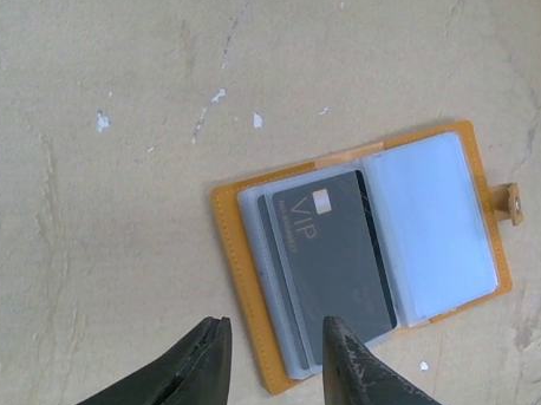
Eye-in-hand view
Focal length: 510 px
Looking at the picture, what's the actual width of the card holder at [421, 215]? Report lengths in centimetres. Approximately 9.9 centimetres.
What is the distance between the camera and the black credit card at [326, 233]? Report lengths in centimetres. Approximately 24.6 centimetres.
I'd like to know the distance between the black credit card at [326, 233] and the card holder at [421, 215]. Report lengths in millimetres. Approximately 58 millimetres.
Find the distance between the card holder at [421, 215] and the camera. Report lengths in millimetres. Approximately 272 millimetres.
